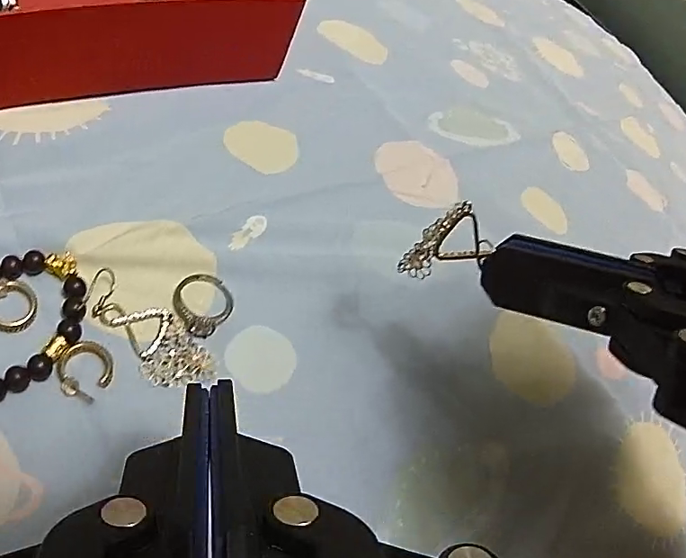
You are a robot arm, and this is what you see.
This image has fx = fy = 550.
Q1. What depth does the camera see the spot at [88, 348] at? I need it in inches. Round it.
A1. I'd estimate 6 in.

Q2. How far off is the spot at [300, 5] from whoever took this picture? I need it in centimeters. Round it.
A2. Roughly 24 cm from the viewpoint.

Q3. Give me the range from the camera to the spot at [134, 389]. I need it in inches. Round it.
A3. It's about 6 in away.

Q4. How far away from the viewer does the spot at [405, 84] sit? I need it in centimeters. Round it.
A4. About 32 cm.

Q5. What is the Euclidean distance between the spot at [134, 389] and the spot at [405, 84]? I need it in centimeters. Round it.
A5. Around 24 cm.

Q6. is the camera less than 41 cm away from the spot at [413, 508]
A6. Yes

